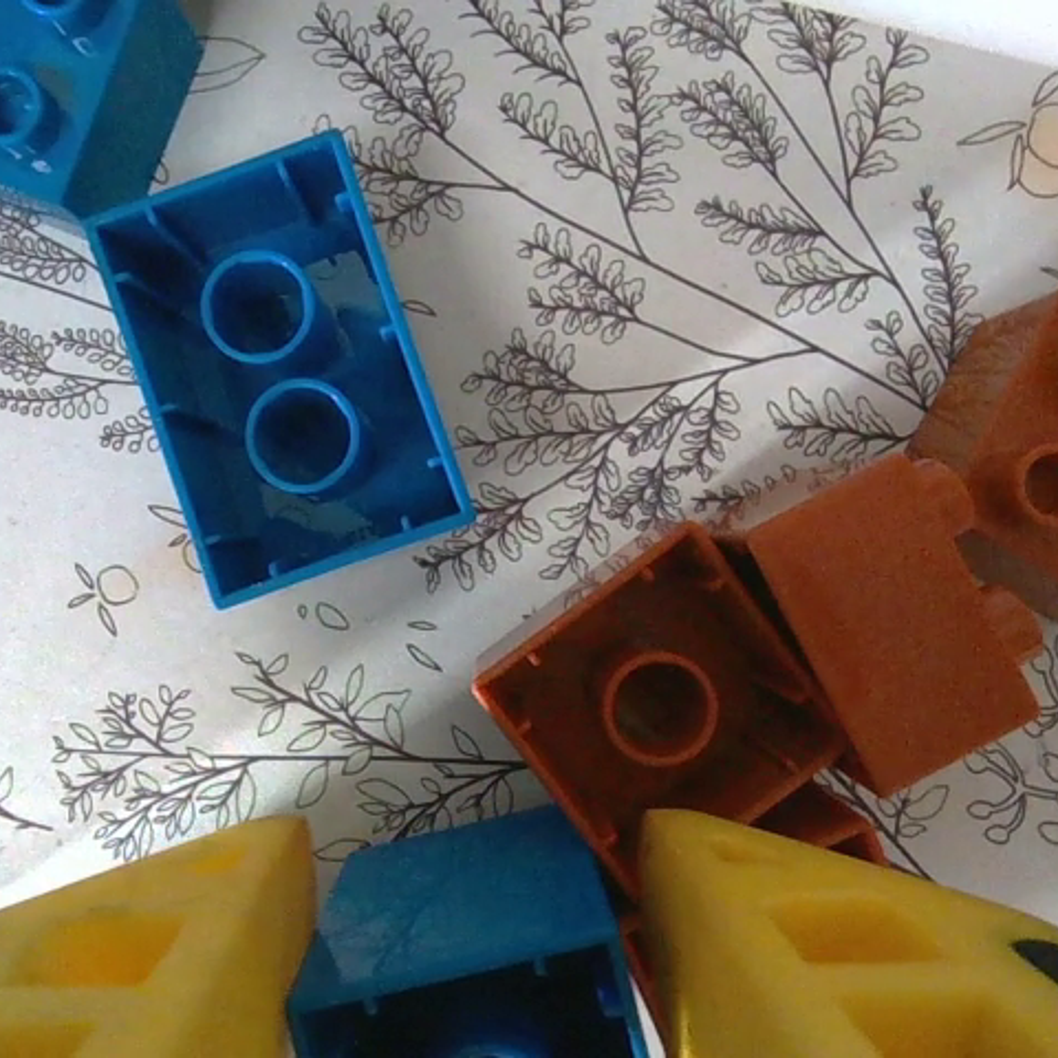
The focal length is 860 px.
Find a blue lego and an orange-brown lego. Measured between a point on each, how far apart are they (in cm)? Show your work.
Blue lego: at (468, 942), depth ≈ 7.9 cm
Orange-brown lego: at (913, 649), depth ≈ 8.8 cm
Offset across the image ≈ 5.3 cm
Depth offset = 8.8 - 7.9 = 0.9 cm
Straight-line distance = √(offset across the image² + depth offset²) = √(5.3² + 0.9²) = 5.4 cm
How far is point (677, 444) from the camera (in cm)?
12.0
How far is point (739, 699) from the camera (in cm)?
10.0
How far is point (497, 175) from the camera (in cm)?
12.1
